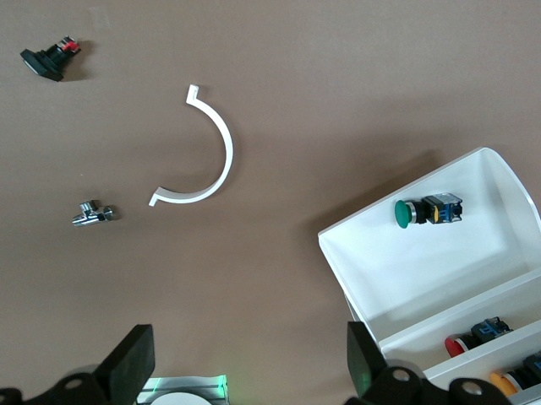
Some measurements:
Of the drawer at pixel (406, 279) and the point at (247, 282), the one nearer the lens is the drawer at pixel (406, 279).
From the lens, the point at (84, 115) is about 18.8 in away.
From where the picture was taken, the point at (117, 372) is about 4.5 in away.
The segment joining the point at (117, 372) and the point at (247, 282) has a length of 18.7 in.
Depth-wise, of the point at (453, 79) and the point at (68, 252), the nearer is the point at (453, 79).
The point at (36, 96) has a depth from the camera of 18.4 in.
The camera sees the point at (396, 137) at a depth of 19.6 in.
